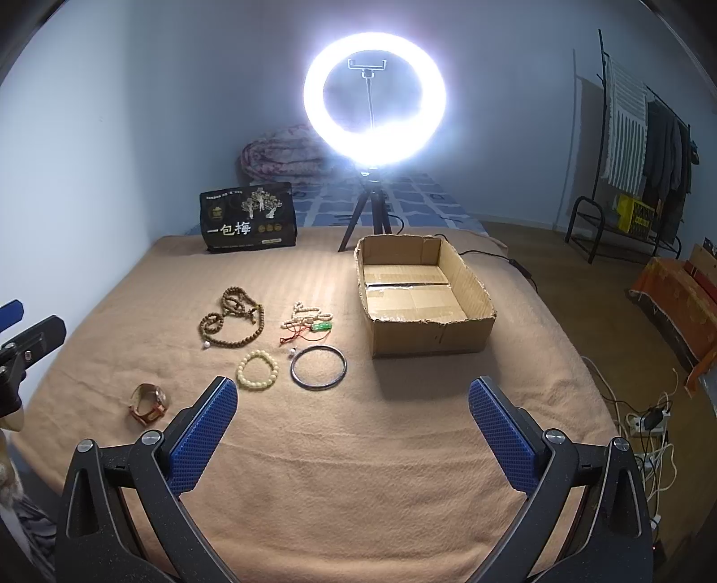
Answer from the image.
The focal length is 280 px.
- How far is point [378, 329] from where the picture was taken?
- 0.308 metres
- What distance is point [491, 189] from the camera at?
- 1.627 metres
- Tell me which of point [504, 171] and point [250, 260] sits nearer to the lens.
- point [250, 260]
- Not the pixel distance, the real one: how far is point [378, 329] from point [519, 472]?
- 0.250 metres
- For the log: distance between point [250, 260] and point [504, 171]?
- 1.774 metres
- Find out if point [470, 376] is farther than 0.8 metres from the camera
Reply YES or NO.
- NO
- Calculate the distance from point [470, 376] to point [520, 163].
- 1.851 metres
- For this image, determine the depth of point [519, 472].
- 0.059 metres
